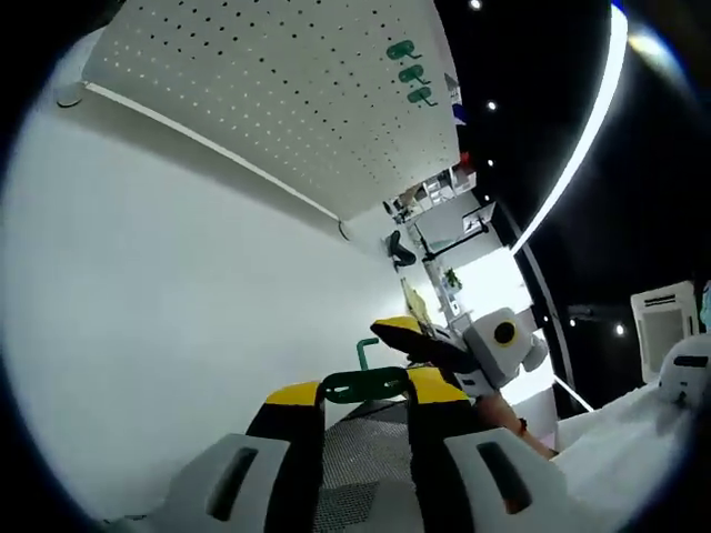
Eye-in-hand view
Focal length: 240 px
Depth estimate for the white table at pixel <167, 333>, please. [centimeters]
Answer:
14.2
Estimate the distance between the camera and the green hook assembly at pixel <364, 382>. [centimeters]
Answer:
10.9
How far away from the viewer does the spot at pixel <360, 234> sit? [centimeters]
Answer:
75.3
Give me the direct distance from the green hook assembly at pixel <364, 382> to the white pegboard mounting plate at pixel <277, 99>. [centimeters]
Answer:
35.3
Which one is closer to the lens, the white pegboard mounting plate at pixel <277, 99> or the spot at pixel <176, 241>, in this image?
Answer:
spot at pixel <176, 241>
Depth estimate for the spot at pixel <290, 366>, please. [centimeters]
Answer:
25.8
